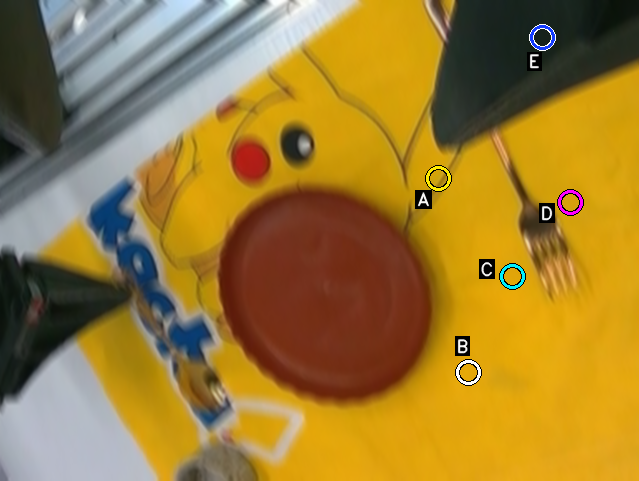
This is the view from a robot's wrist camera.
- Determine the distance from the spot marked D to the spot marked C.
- around 6.2 centimeters
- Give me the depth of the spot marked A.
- around 45.4 centimeters
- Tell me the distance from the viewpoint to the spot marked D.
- around 42.5 centimeters
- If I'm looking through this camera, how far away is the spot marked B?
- around 48.6 centimeters
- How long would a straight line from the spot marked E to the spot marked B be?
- around 41.4 centimeters
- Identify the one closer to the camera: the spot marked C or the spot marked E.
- the spot marked E
